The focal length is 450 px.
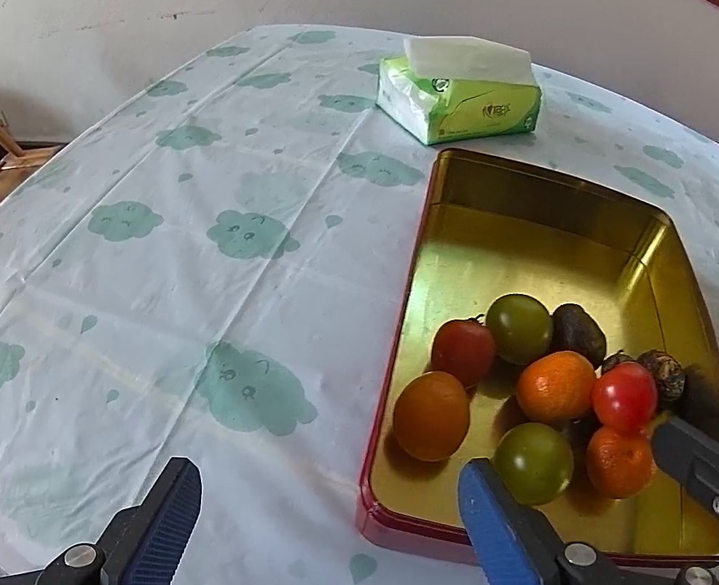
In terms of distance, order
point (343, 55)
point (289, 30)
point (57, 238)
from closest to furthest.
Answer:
1. point (57, 238)
2. point (343, 55)
3. point (289, 30)

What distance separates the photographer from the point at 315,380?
0.731 ft

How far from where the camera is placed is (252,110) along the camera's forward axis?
1.383 ft

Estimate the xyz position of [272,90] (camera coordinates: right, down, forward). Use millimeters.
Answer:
(-92, -226, 456)

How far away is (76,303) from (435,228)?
24.4 centimetres

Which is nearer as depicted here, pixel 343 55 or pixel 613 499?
pixel 613 499

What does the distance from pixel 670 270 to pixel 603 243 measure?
0.06m

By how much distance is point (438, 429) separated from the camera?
0.582 feet

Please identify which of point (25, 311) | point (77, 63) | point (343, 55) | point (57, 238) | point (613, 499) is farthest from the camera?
point (77, 63)

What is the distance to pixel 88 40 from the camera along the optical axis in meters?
1.02

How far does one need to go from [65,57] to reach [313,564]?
158.4 centimetres

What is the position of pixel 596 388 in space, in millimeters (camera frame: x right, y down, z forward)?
(107, 40, 179)

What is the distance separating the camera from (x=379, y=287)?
0.27m

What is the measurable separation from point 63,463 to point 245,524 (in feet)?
0.34

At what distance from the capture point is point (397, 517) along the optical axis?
0.14m

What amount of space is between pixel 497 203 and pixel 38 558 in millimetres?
353

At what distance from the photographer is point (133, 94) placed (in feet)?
3.70

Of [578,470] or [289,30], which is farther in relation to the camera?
[289,30]

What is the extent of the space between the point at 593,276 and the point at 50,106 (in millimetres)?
1746

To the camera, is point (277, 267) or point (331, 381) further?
point (277, 267)

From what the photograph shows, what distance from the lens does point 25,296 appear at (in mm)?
253

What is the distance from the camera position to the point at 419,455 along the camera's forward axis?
182 millimetres

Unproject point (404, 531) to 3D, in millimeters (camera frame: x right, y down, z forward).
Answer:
(17, 81, 138)
